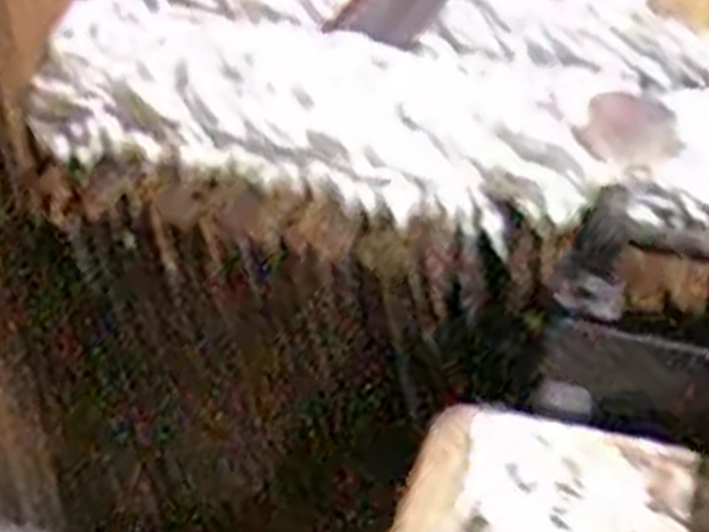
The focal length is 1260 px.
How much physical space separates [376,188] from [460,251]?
0.335ft

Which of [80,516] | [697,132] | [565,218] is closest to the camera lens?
[565,218]

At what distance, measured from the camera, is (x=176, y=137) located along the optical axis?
49.82 inches

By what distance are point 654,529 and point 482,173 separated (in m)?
0.672

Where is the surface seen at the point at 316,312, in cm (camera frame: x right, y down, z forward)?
(-3.6, 4.4, 119.5)

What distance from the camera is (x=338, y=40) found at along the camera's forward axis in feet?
4.802

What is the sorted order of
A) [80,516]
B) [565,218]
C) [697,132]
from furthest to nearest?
1. [80,516]
2. [697,132]
3. [565,218]

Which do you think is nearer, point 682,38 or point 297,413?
point 297,413

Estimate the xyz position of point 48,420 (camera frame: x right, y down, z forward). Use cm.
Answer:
(-34.1, 17.1, 141.2)

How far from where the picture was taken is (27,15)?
4.341 ft

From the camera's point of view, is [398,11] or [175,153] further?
[398,11]

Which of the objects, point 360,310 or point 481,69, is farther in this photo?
point 481,69

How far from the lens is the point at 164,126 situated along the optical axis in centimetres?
127.5

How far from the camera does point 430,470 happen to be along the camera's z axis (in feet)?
2.083

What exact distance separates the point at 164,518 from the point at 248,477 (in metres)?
0.153

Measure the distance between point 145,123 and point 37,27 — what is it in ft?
0.546

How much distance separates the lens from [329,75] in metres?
1.360

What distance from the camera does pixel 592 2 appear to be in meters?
1.671

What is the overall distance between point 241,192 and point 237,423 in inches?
9.12

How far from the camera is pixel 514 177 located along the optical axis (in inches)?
48.67

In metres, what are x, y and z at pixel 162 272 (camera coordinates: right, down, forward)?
(-0.191, 0.006, 1.258)

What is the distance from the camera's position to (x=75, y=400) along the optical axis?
137.2cm

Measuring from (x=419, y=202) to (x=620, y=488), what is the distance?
0.617m
